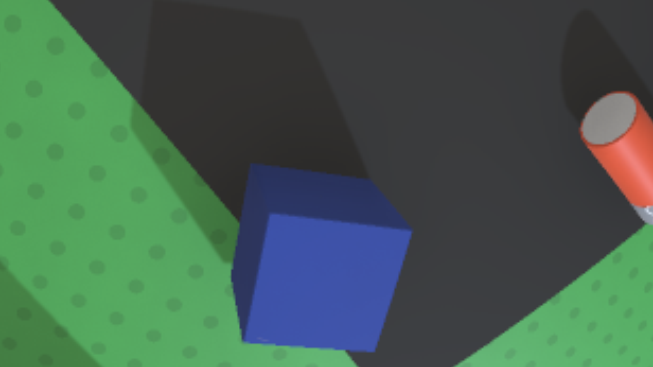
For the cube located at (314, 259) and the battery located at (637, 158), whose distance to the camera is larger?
battery
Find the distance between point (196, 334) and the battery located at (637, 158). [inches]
6.8
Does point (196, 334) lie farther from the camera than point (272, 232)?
yep
